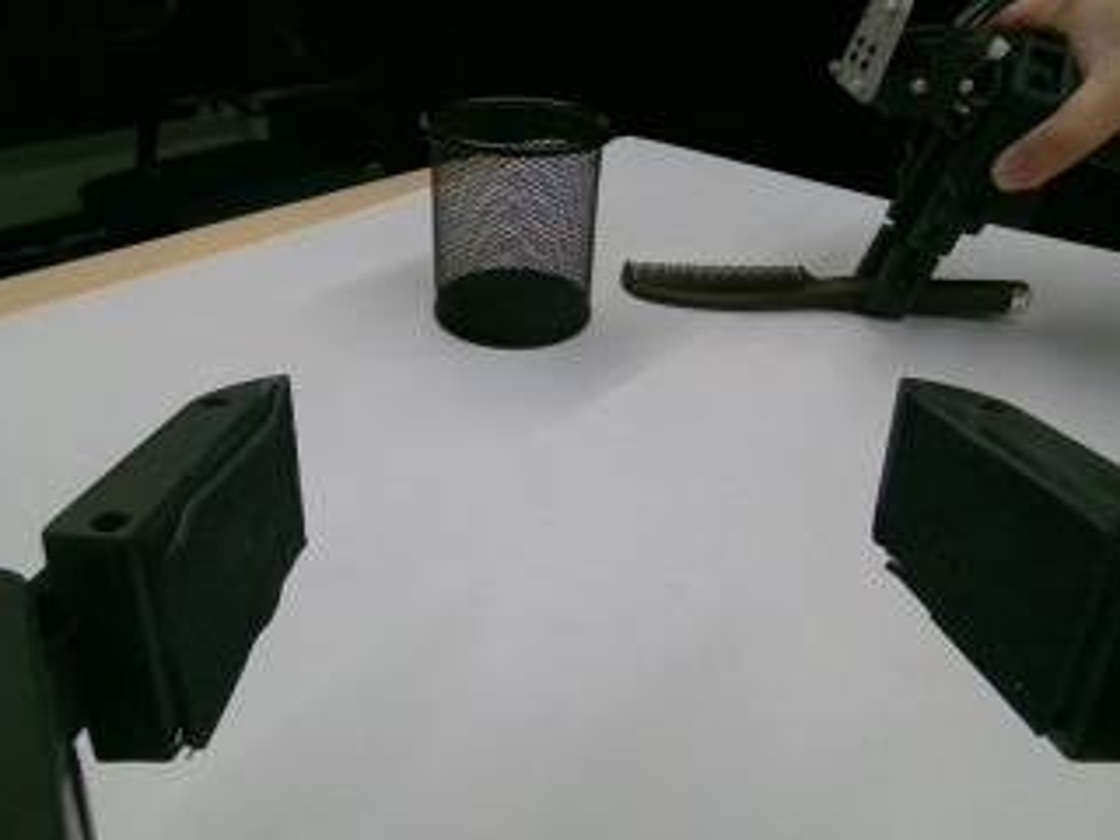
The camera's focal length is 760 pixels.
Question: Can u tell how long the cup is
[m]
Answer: 0.129 m

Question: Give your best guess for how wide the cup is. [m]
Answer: 0.074 m

